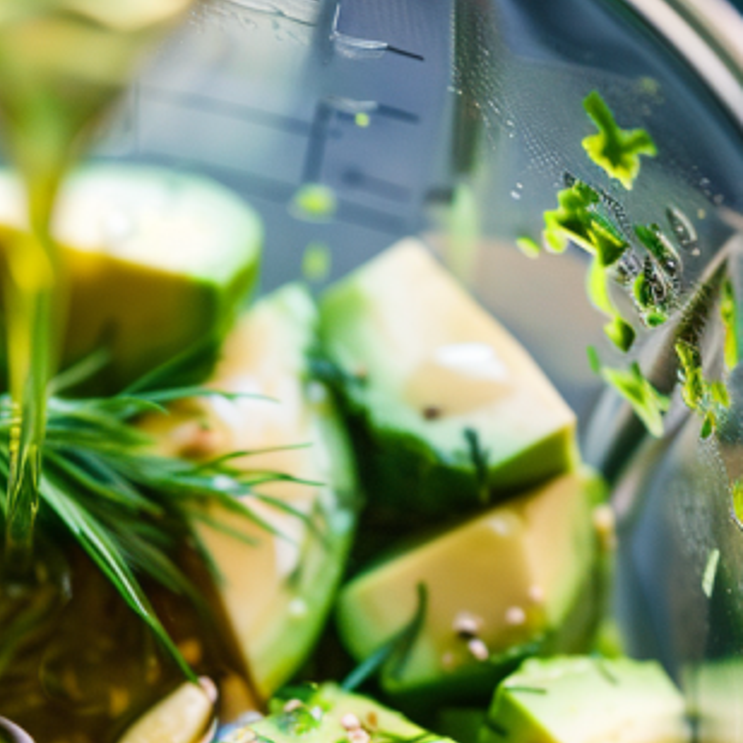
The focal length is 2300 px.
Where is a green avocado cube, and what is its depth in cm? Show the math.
Pixel: (292, 496)
Edge pixels: (268, 299), (282, 684)
Size in the image = √((282 − 268)² + (684 − 299)²) = 385 px
Actual size ≈ 3.5 cm
Distance = focal length × actual size ÷ size in the image = 2300 × 3.5 ÷ 385 = 20.9 cm
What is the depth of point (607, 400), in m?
0.214
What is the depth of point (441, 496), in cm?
21.1
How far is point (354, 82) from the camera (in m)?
0.219
